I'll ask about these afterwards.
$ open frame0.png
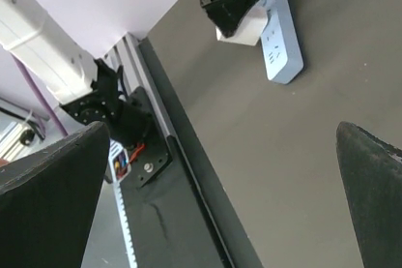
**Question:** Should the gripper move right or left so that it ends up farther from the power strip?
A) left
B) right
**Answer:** A

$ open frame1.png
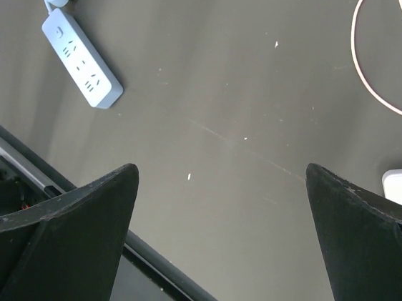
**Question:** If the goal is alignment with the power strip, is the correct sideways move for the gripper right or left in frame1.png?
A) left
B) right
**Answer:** A

